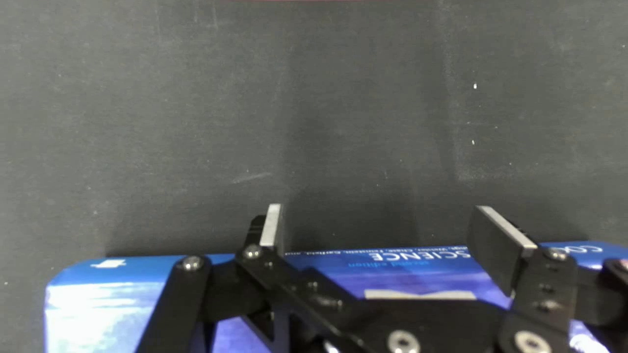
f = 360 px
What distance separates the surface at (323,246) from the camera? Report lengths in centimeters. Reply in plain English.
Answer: The camera's distance to the surface at (323,246) comes out to 18.4 centimetres.
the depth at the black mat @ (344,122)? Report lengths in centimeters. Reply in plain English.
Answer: Along the camera's viewing axis, the black mat @ (344,122) is 18.6 centimetres out.
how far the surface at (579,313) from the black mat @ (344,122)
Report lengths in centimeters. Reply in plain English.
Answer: The straight-line distance between the surface at (579,313) and the black mat @ (344,122) is 12.7 centimetres.
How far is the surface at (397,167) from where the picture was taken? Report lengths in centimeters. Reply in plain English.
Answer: The range from the camera to the surface at (397,167) is 18.8 centimetres.
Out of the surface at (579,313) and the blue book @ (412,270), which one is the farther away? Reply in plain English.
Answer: Depth comparison of the surface at (579,313) and the blue book @ (412,270): the farther is the blue book @ (412,270).
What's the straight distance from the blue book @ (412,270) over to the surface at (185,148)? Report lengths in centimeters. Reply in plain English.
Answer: The direct distance between the blue book @ (412,270) and the surface at (185,148) works out to 12.2 centimetres.
